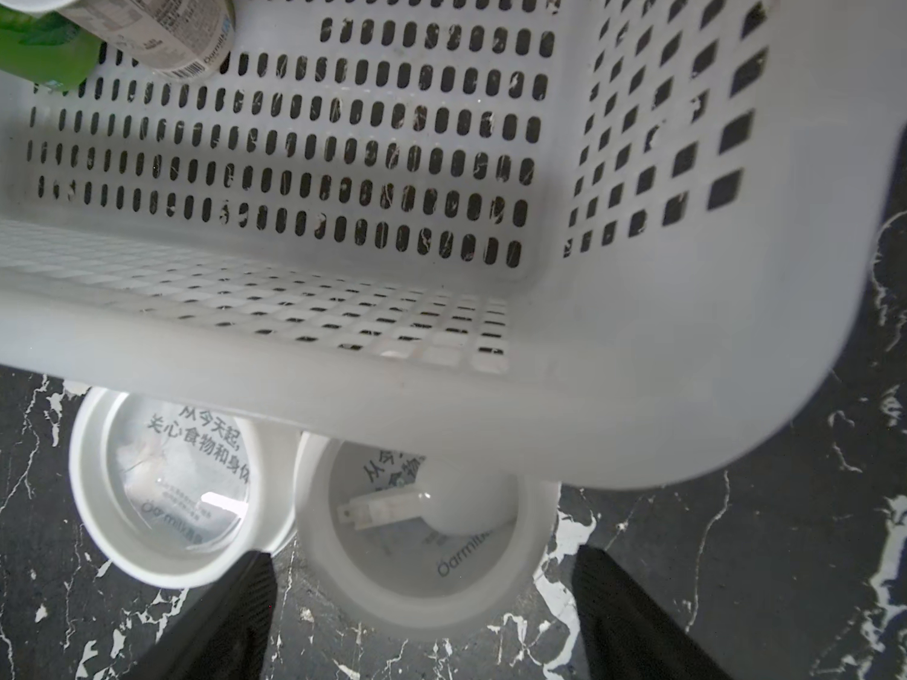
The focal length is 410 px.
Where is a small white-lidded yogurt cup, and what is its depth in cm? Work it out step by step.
Location: (182, 476)
Opposite edges: (70, 475), (293, 519)
Apparent size = √((293 - 70)² + (519 - 475)²) = 227 px
Actual size ≈ 6.7 cm
Depth = focal length · actual size / apparent size = 410 · 6.7 / 227 = 12.1 cm
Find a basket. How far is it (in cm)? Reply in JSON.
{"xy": [496, 224], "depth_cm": 16.8}
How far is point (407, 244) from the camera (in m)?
0.18
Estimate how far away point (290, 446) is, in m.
0.12
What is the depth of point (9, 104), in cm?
20.5
